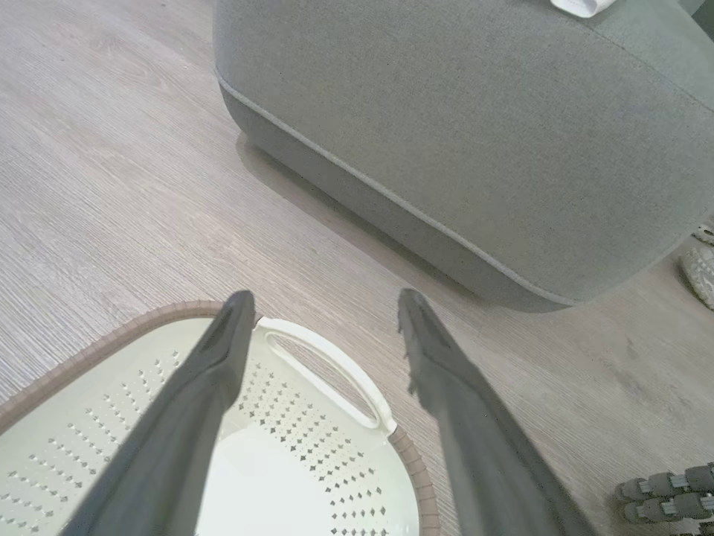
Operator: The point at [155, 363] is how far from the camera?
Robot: 10.0in.
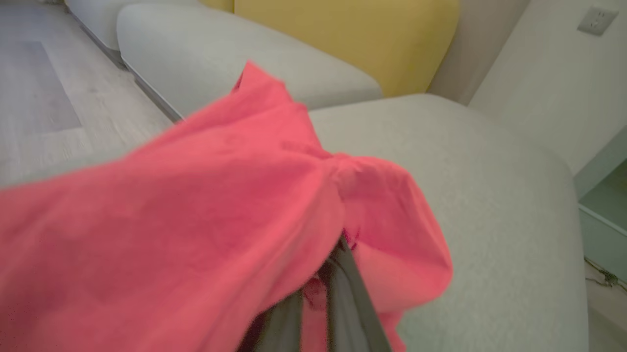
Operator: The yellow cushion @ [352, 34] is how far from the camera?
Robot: 38.2in.
